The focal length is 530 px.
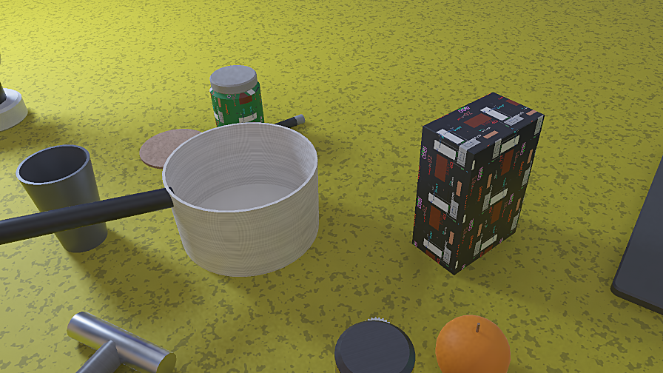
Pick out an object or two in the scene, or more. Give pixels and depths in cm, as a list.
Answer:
- pot (217, 183): 68.4 cm
- battery (292, 121): 81.2 cm
- box (473, 178): 49.5 cm
- cup (64, 189): 55.3 cm

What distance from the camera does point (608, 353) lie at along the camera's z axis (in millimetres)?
491

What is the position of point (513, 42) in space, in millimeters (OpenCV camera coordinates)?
(360, -286, 1051)

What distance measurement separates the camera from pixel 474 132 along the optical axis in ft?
1.646

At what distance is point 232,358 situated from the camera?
0.498 metres

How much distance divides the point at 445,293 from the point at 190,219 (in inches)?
10.83

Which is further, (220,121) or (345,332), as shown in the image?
(220,121)

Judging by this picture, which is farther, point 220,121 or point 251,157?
point 220,121

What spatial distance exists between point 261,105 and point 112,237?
281 mm

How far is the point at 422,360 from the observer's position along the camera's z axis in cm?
49.1

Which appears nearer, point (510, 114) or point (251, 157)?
point (510, 114)

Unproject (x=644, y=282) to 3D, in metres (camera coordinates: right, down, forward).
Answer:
(0.320, 0.098, 0.542)

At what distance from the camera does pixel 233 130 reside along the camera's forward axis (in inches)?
25.70

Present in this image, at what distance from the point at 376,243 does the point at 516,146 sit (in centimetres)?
19.2

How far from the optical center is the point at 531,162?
1.827ft

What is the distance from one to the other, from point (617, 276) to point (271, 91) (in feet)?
1.976

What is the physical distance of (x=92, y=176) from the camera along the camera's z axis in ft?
1.914

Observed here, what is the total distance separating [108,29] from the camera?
1169 mm
